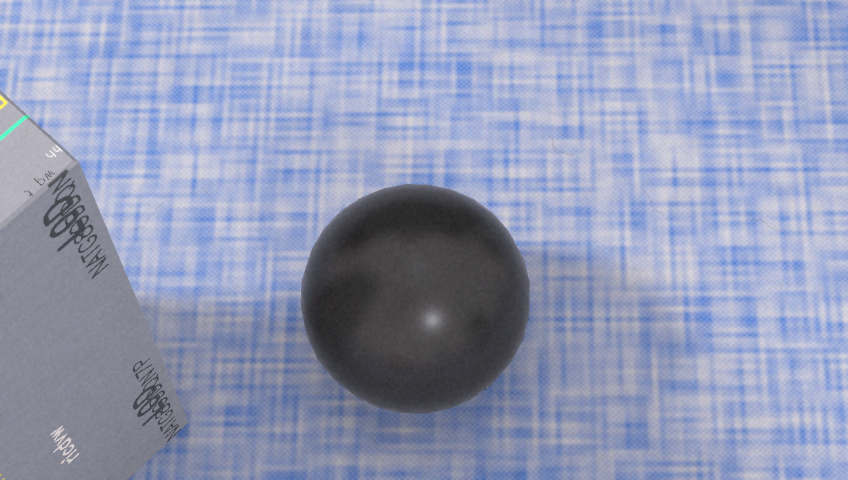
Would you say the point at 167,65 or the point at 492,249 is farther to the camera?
the point at 167,65

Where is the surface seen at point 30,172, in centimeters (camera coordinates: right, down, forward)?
(-8.8, -1.5, 43.5)

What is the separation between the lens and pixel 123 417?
1.795ft

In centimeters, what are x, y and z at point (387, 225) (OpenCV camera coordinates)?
(-1.0, -0.4, 54.1)

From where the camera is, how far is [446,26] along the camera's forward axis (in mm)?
645

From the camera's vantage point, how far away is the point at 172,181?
0.623m

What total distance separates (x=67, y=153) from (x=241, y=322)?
0.564 ft

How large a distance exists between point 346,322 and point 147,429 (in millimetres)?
72

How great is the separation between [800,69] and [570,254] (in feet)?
0.330

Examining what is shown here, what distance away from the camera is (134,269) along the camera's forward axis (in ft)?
2.002

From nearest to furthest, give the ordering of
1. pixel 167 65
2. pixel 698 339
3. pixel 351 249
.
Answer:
1. pixel 351 249
2. pixel 698 339
3. pixel 167 65

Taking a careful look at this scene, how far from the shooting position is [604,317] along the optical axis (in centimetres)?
59.7

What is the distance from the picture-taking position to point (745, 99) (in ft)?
2.061

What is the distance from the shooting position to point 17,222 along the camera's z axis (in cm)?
43.3

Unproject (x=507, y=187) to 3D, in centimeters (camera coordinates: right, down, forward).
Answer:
(2.7, -1.7, 61.8)

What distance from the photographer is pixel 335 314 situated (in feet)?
1.775

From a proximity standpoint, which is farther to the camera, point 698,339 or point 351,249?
point 698,339

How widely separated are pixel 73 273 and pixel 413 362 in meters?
0.109

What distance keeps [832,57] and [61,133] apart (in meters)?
0.252

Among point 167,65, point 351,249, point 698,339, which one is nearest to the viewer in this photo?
point 351,249

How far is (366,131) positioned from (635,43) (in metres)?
0.093

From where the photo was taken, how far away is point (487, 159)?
0.622 m

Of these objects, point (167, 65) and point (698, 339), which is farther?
point (167, 65)
